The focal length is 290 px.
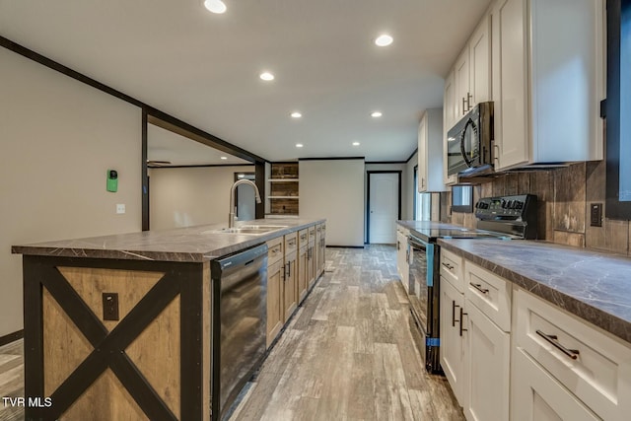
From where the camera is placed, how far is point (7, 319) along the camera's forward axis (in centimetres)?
231

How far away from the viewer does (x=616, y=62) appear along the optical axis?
49.3 inches

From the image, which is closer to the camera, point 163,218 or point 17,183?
point 17,183

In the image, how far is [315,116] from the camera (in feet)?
13.7

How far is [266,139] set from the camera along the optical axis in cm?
560

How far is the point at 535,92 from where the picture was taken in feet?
4.57

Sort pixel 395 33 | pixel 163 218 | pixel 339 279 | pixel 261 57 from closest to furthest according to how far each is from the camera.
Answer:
pixel 395 33
pixel 261 57
pixel 339 279
pixel 163 218

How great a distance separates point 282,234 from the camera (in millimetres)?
2352

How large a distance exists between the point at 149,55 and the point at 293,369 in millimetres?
2770

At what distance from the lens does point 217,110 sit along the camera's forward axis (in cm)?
392

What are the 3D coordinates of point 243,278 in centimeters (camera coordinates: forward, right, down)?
(161, -41, 38)

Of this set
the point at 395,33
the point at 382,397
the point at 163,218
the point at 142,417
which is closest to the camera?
the point at 142,417

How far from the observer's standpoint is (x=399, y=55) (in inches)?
96.0

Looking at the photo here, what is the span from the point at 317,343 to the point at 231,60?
8.34 feet

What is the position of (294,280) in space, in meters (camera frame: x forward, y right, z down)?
(2.84, -0.21, 0.69)

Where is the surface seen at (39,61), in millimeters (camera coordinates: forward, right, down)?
(2471, -2369, -1280)

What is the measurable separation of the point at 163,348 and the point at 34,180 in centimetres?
230

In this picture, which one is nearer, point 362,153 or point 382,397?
point 382,397

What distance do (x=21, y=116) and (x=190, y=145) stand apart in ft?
13.0

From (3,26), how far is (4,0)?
37 centimetres

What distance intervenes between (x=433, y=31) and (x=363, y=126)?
2.58 metres

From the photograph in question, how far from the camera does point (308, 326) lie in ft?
8.79

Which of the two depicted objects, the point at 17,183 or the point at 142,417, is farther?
the point at 17,183
